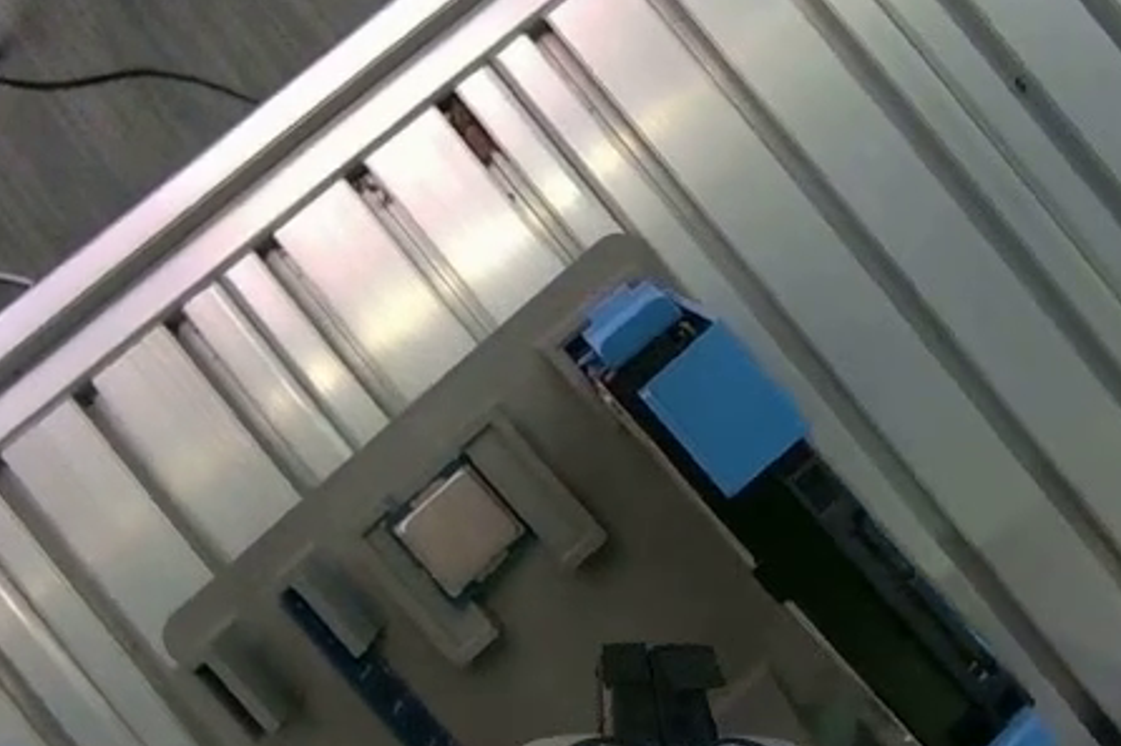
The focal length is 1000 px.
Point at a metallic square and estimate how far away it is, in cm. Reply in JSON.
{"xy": [456, 528], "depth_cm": 32.1}
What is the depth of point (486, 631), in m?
0.319
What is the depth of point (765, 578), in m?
0.187
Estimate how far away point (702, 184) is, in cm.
34.5
